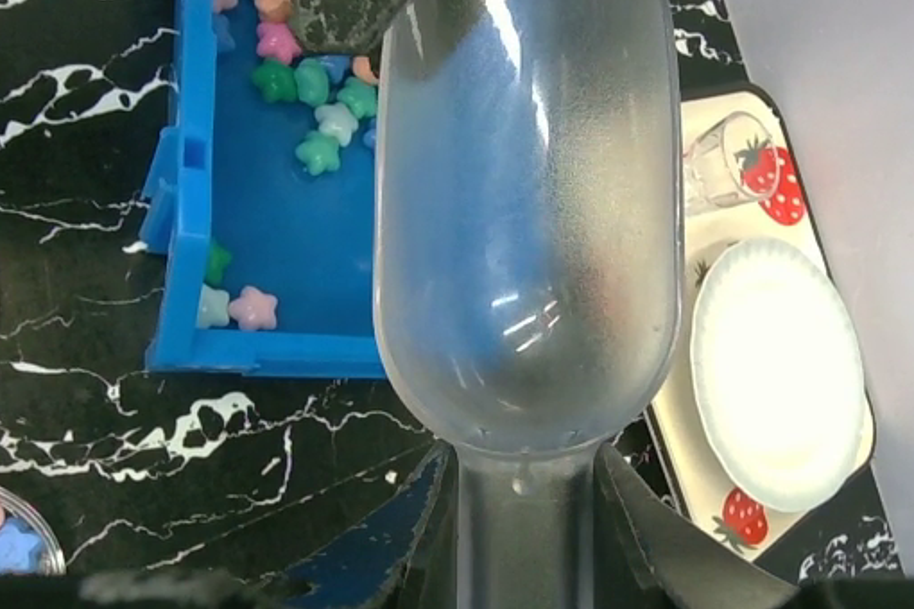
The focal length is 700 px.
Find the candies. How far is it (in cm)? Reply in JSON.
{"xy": [328, 117], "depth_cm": 37.5}
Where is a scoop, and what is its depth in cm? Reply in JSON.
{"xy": [529, 197], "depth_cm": 13.1}
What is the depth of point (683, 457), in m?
0.505
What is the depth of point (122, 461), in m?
0.313
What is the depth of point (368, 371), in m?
0.351
